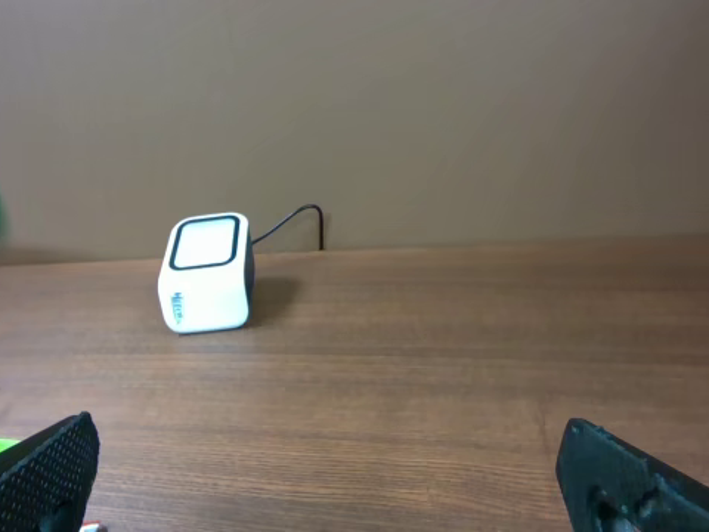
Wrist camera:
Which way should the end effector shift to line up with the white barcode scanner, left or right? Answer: left
